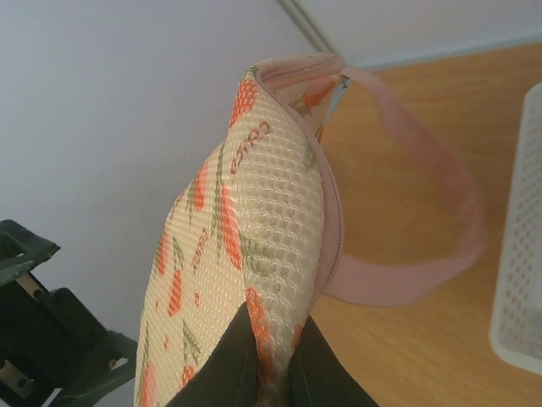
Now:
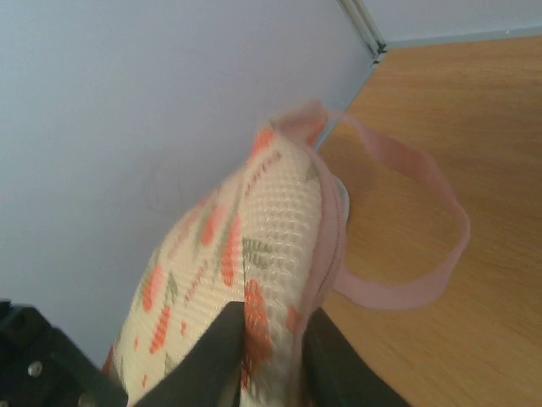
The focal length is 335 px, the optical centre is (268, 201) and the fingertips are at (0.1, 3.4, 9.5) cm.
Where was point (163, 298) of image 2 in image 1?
[172, 263]
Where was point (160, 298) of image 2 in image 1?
[170, 262]
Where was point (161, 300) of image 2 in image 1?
[171, 265]
